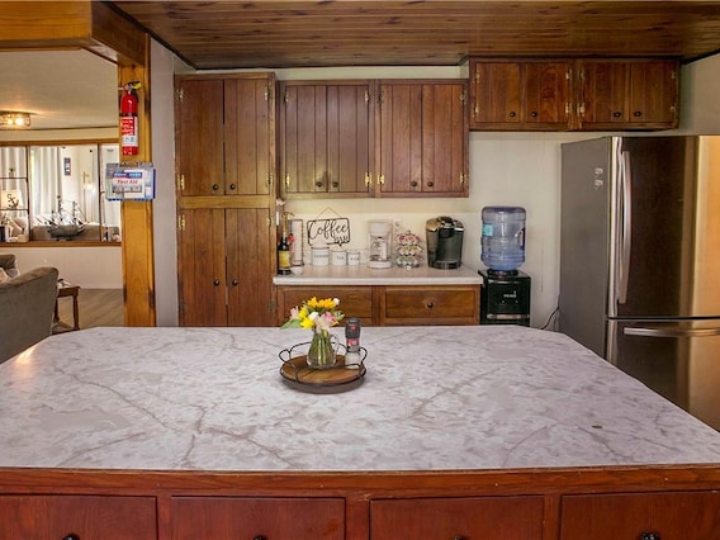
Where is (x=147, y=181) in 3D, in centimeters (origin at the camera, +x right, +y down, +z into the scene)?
(-111, -46, 343)

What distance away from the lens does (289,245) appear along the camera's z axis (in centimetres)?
435

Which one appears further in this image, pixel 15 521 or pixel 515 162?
pixel 515 162

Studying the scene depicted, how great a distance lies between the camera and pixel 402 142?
4.23 meters

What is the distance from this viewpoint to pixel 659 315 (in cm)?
370

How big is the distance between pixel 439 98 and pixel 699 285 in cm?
187

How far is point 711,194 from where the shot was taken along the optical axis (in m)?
3.65

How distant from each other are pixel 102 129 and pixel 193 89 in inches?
248

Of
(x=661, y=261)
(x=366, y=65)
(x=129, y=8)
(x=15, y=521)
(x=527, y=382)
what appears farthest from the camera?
(x=366, y=65)

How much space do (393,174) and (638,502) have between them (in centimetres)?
309

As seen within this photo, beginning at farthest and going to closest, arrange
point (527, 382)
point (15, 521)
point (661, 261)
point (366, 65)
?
point (366, 65) → point (661, 261) → point (527, 382) → point (15, 521)

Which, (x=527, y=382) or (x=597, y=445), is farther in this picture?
(x=527, y=382)

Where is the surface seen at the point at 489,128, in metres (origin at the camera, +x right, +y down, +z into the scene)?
(0.82, -0.89, 4.21)

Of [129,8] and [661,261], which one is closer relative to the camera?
[129,8]

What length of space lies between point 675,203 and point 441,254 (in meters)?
1.40

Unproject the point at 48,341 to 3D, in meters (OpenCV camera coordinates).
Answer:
(-1.12, 0.26, 2.36)

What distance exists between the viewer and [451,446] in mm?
1418

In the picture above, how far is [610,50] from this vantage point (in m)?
3.99

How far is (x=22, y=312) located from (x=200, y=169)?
168 cm

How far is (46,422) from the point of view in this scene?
156cm

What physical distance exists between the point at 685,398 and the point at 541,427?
2682 mm

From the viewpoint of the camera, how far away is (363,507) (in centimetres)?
134

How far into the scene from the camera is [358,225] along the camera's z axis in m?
4.59
